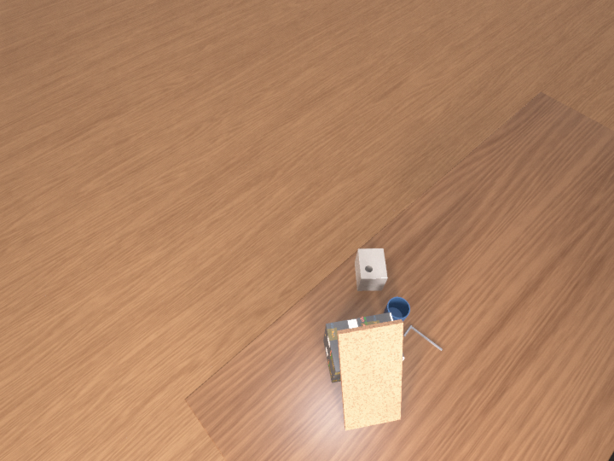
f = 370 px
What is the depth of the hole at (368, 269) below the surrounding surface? 3 centimeters.
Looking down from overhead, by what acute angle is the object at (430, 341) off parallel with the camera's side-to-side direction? 40 degrees.
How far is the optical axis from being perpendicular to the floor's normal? 59 degrees.
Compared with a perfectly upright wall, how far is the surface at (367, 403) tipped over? 33 degrees.
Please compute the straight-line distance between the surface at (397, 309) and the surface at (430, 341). 8 centimeters.
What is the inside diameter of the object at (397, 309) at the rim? 4 centimeters.
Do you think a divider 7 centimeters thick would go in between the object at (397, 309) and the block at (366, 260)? No.
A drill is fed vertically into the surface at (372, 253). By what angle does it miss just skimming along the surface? 90 degrees.
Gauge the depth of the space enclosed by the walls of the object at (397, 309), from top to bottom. 5 centimeters.
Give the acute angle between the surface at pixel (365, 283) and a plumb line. 1 degree.
